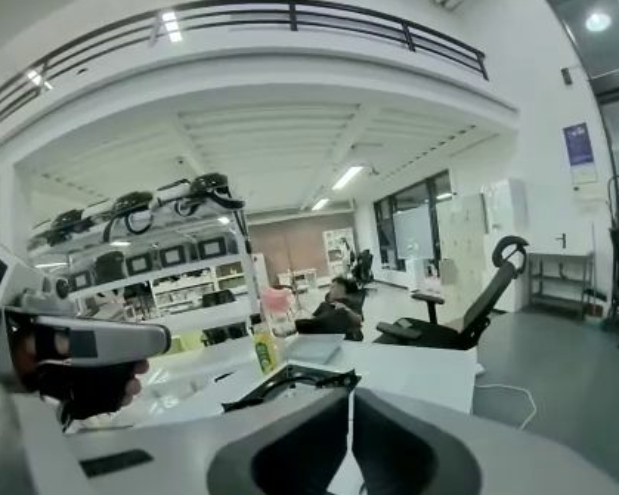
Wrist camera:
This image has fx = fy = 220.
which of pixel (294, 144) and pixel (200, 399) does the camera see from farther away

pixel (294, 144)

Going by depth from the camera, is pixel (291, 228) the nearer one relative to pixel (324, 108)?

No

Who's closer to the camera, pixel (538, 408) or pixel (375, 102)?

pixel (538, 408)

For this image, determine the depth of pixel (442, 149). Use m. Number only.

3.3

